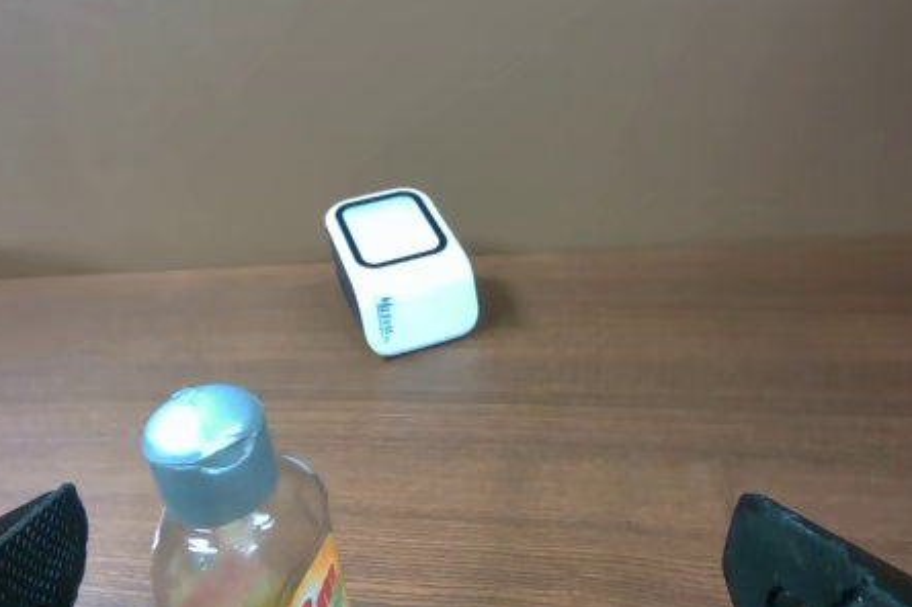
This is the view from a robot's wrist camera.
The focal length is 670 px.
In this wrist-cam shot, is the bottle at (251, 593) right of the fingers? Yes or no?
no
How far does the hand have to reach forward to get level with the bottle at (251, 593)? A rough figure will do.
5 cm
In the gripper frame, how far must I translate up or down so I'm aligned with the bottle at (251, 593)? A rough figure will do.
8 cm down
